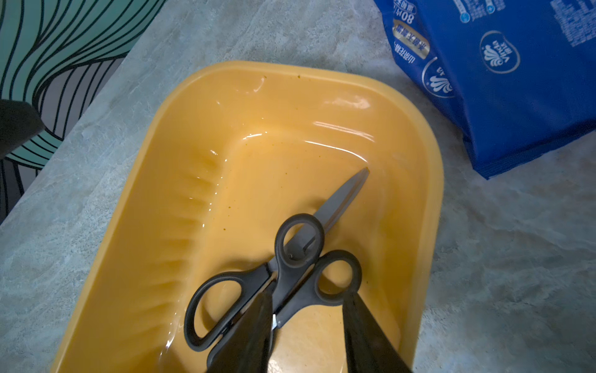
Distance between end-effector fingertips and the scissors? Use centimeters.

around 3.8 cm

